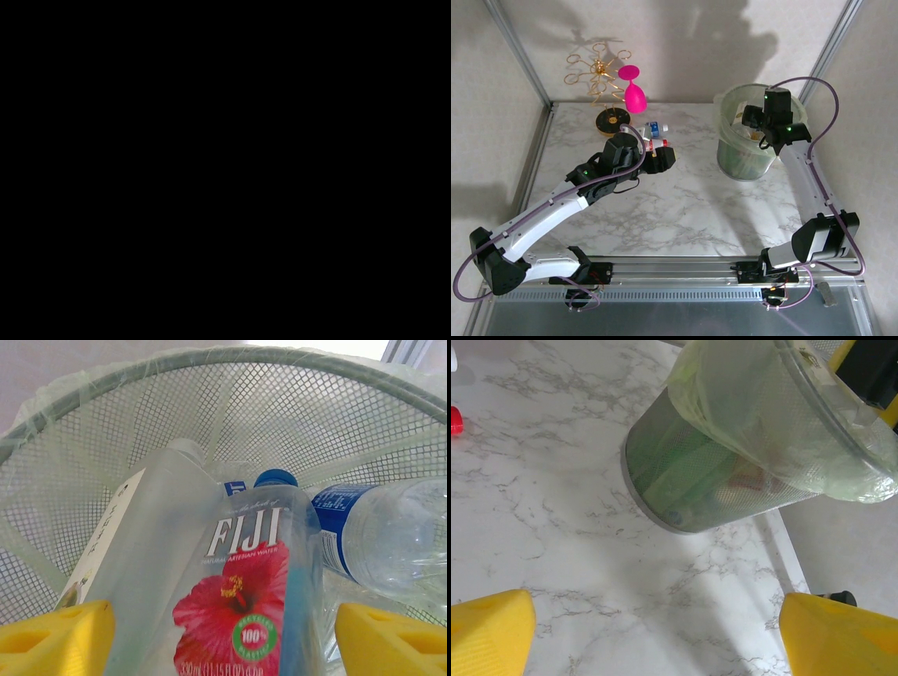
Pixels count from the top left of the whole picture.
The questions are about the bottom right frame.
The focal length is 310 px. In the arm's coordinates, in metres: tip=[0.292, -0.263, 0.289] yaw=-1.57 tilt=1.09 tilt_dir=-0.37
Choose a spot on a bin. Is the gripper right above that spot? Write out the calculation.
Bin: at (733, 458)
Where the gripper would land: (495, 640)
Offset right in the picture ≈ 0.170 m
Offset up in the picture ≈ 0.186 m
Picture right, in the arm's axes = (cos(yaw), sin(yaw)) = (cos(-1.57), sin(-1.57)) = (0.001, -1.000)
Picture up, in the arm's axes = (-sin(yaw), cos(yaw)) = (1.000, 0.001)
Move = offset right × picture right + offset up × picture up = 0.170 × (0.001, -1.000) + 0.186 × (1.000, 0.001) = (0.186, -0.170) m
Goal = tip + move = (0.292, -0.263) + (0.186, -0.170) = (0.478, -0.433) m
Length of the move = √(0.186² + (-0.170)²) = 0.252 m
Lined up (within 0.02 m)? 0.252 ≥ 0.02, so no
